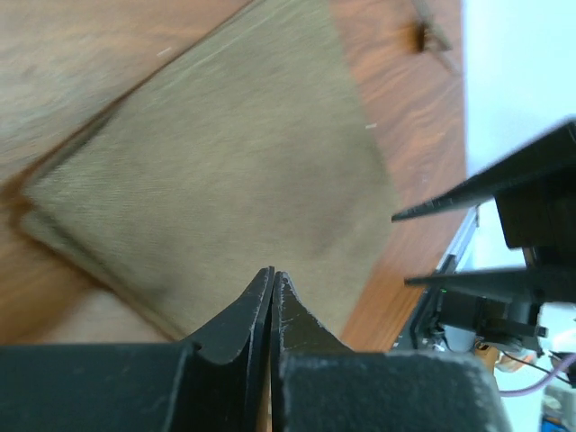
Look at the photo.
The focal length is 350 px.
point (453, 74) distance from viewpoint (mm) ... 548
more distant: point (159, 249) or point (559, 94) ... point (559, 94)
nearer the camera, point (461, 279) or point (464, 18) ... point (461, 279)
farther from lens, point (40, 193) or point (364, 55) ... point (364, 55)
